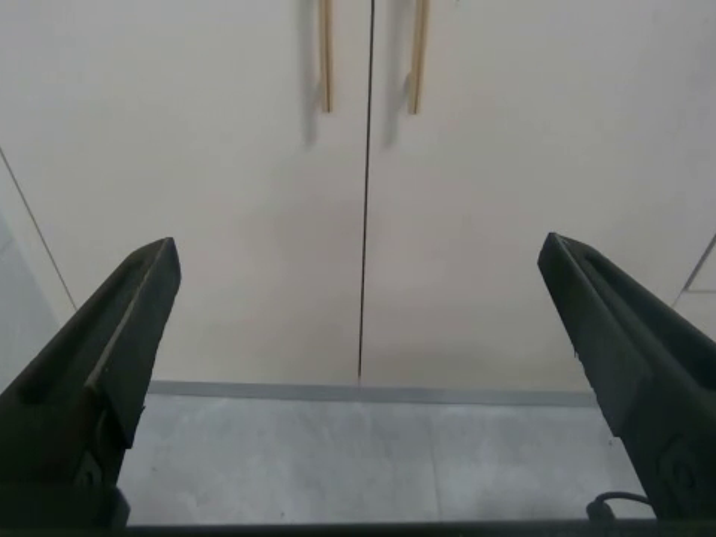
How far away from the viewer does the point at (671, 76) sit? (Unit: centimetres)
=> The camera is 48.2 centimetres from the point at (671, 76).
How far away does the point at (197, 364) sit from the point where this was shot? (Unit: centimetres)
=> That's 73.7 centimetres.
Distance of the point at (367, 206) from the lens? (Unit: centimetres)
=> About 56.4 centimetres.
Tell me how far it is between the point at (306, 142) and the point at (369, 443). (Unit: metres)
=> It's about 0.544 metres.
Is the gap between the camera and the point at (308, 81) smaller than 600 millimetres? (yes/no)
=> Yes.
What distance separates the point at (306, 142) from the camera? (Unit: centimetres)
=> Looks like 50.9 centimetres.
